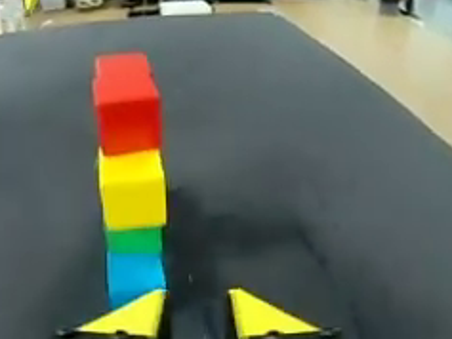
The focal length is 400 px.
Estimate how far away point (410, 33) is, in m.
3.35
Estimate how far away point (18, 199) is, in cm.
29.2
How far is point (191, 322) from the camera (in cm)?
21.3
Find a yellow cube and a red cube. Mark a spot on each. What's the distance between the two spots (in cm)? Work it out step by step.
Yellow cube: at (130, 179), depth ≈ 18.1 cm
Red cube: at (126, 99), depth ≈ 18.3 cm
Difference in the image plane ≈ 3.7 cm
Depth difference = 18.3 - 18.1 = 0.2 cm
Total distance = √(difference in the image plane² + depth difference²) = √(3.7² + 0.2²) = 3.7 cm
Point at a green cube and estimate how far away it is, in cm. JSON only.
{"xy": [130, 239], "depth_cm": 20.9}
